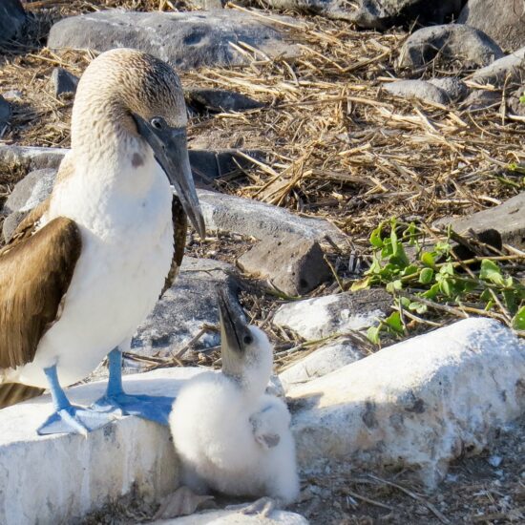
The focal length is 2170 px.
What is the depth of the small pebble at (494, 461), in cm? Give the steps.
Edges: (487, 460), (502, 460)
Physical span: about 5.3 cm
Span in pixels = 502 - 487 = 15 px
Depth = focal length * physical span / span in pixels = 2170 * 5.3 / 15 = 766.7 cm
